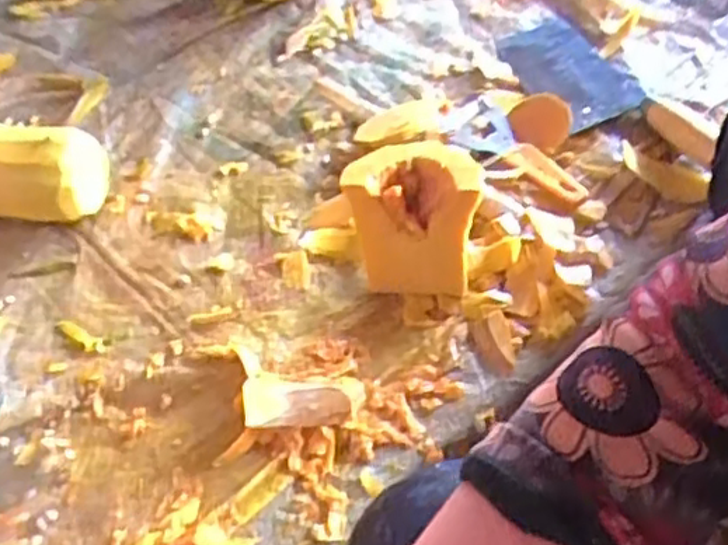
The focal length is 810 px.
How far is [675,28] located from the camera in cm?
80.6

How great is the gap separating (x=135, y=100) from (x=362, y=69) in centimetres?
23.0

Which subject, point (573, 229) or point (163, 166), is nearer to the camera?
point (573, 229)

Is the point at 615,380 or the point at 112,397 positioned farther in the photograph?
the point at 112,397

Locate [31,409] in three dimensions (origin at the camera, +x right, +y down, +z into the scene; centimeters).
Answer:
(-24.2, 10.0, 59.8)

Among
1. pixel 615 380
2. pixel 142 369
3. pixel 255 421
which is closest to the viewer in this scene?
pixel 615 380

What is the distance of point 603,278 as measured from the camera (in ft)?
2.025

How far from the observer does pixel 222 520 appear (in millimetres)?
527

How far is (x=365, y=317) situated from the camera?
0.623 meters

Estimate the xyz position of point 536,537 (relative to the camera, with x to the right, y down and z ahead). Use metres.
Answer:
(0.063, 0.097, 0.296)

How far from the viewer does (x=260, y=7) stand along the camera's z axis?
84.7 cm

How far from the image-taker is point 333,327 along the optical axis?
62.3cm

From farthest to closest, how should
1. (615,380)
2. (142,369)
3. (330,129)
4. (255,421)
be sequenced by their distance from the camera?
(330,129)
(142,369)
(255,421)
(615,380)

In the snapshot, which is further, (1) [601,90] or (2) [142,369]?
(1) [601,90]

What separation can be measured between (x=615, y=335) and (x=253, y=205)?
450mm

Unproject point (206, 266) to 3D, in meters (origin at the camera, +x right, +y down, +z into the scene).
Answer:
(-0.127, -0.005, 0.664)

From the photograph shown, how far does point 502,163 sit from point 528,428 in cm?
40.6

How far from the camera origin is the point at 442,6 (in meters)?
0.857

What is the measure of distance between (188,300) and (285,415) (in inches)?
5.63

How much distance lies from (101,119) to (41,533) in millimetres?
429

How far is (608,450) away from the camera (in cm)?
29.5

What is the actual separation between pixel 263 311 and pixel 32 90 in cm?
39.4

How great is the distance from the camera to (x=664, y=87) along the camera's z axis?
74.1cm
